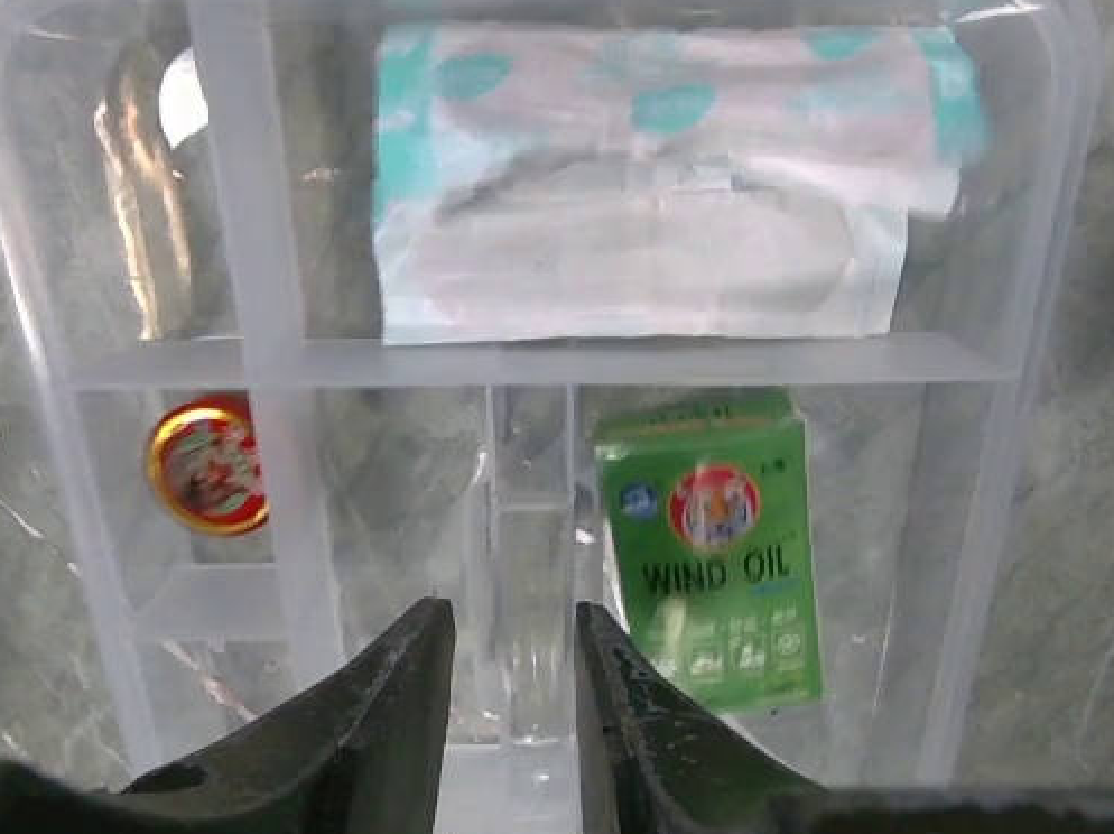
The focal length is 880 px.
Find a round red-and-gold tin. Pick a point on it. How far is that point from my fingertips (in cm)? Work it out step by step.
Where the fingertips would meet: at (554, 625), depth ≈ 14.9 cm
Round red-and-gold tin: at (202, 462), depth ≈ 16.2 cm
Ahead = object depth - fingertip depth = 16.2 - 14.9 = 1.3 cm
Right of the fingertips ≈ -6.5 cm
Down from the fingertips ≈ -2.8 cm
Straight-line distance = √(ahead² + right² + down²) = √(1.3² + (-6.5)² + (-2.8)²) = 7.2 cm
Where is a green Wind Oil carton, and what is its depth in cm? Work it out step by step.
Pixel: (707, 476)
Opposite edges: (694, 402), (738, 710)
Span in the image = √((738 - 694)² + (710 - 402)²) = 311 px
Actual span ≈ 5.6 cm
Distance = focal length · actual span / span in the image = 880 · 5.6 / 311 = 15.8 cm
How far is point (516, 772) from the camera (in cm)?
19.8
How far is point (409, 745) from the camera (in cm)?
10.6
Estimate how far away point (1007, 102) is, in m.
0.14
